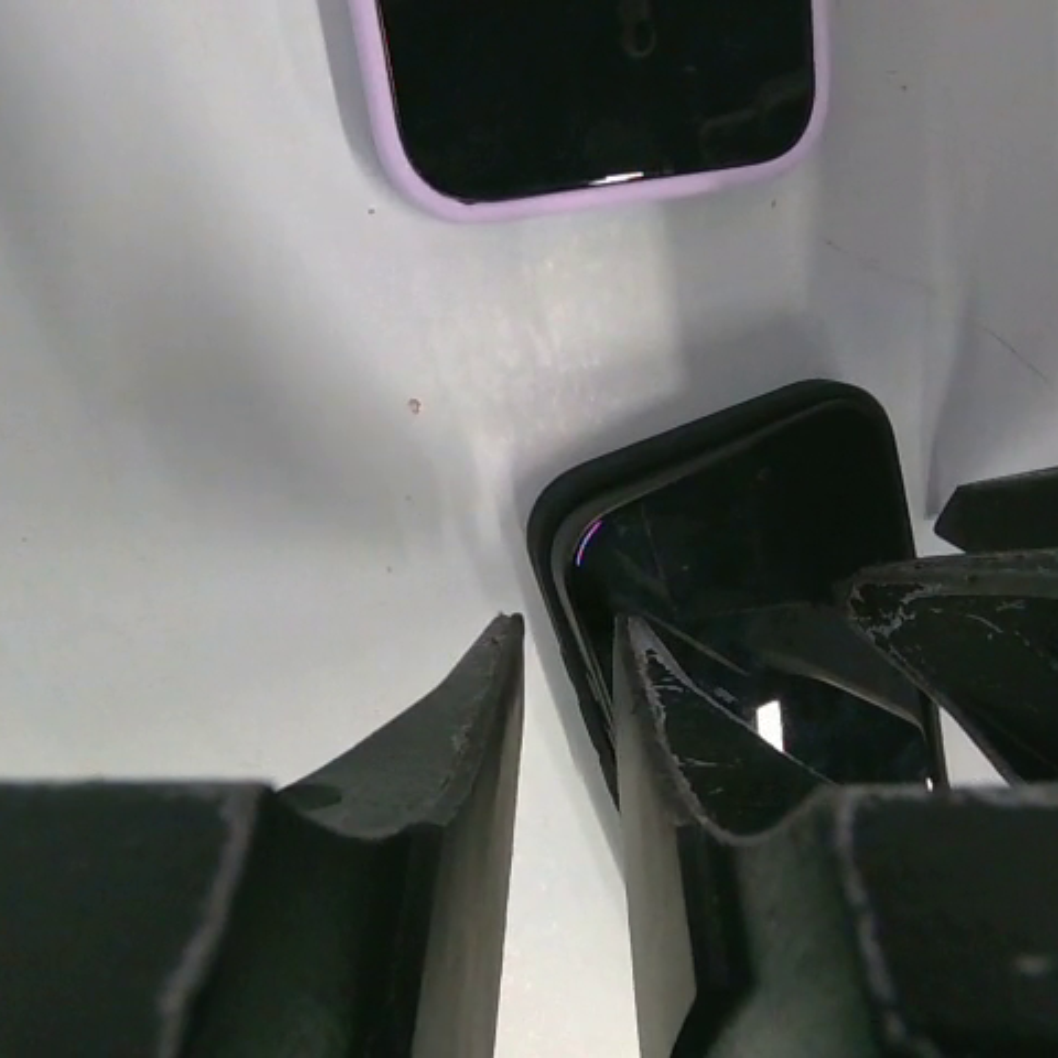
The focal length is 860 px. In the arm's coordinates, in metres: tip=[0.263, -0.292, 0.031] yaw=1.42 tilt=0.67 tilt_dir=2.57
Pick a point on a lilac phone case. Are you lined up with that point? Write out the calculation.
Lilac phone case: pixel (397, 164)
Spot straight below the gripper: (556, 610)
Offset right in the image ~ -0.023 m
Offset up in the image ~ 0.074 m
Image right, in the arm's axes = (cos(yaw), sin(yaw)) = (cos(1.42), sin(1.42)) = (0.150, 0.989)
Image up, in the arm's axes = (-sin(yaw), cos(yaw)) = (-0.989, 0.150)
Move = offset right * image right + offset up * image up = -0.023 * (0.150, 0.989) + 0.074 * (-0.989, 0.150) = (-0.077, -0.012) m
Goal = tip + move = (0.263, -0.292) + (-0.077, -0.012) = (0.186, -0.304) m
Distance to move = sqrt((-0.077)**2 + (-0.012)**2) = 0.078 m
Lined up (within 0.02 m)? 0.078 >= 0.02, so no
